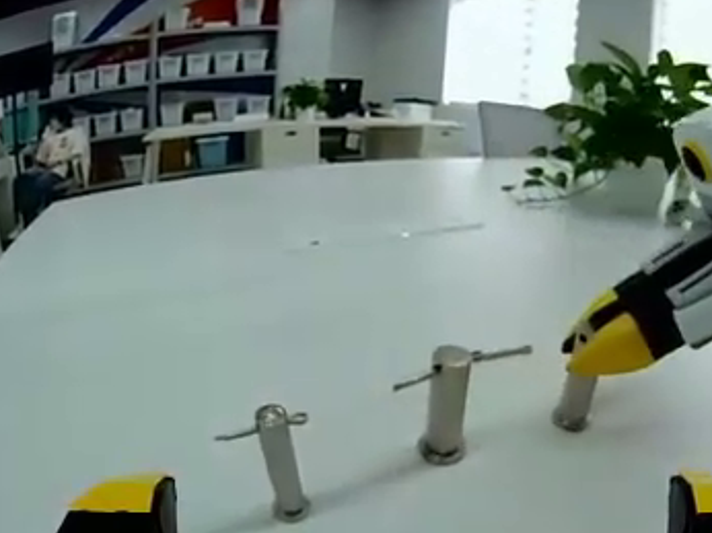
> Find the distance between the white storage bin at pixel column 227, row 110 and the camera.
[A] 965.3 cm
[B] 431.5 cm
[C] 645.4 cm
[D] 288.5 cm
B
